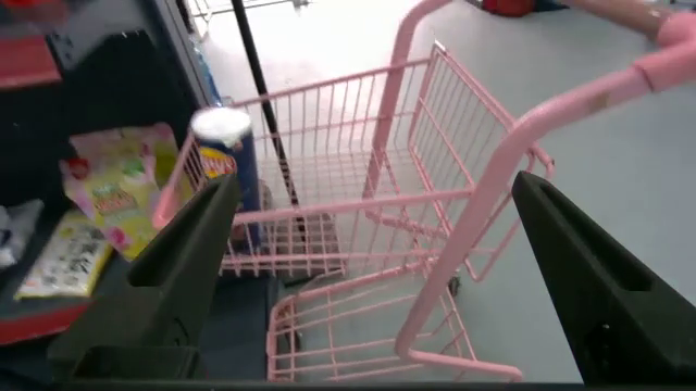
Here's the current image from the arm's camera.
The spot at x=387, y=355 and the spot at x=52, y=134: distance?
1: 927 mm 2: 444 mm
1
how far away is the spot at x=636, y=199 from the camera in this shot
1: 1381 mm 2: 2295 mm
1
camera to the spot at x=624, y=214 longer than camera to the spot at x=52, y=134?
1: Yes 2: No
1
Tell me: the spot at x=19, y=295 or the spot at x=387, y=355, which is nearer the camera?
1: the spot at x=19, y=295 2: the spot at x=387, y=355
1
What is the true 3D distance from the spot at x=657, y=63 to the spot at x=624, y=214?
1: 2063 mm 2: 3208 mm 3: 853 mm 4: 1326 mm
4
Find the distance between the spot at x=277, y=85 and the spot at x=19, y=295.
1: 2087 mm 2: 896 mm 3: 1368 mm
1
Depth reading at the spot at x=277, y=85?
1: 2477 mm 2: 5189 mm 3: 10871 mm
1
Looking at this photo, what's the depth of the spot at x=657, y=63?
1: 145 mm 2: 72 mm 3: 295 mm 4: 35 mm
3
